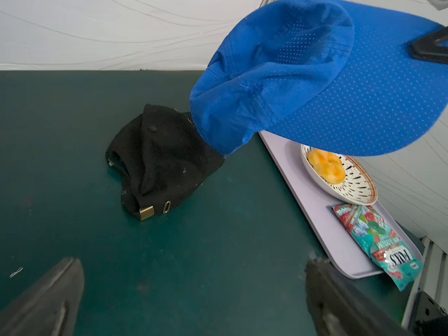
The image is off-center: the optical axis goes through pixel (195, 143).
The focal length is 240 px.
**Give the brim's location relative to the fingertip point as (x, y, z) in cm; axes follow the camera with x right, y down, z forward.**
(15.4, -7.9, 9.4)

